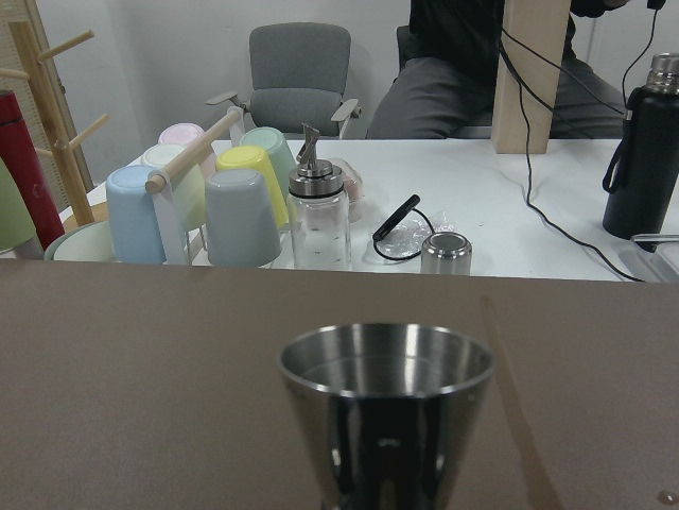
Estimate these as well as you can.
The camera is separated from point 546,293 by 385mm.
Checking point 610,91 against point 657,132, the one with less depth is point 657,132.
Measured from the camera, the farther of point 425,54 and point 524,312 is point 425,54.
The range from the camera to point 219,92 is 2179mm.
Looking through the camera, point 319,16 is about 1970mm away.
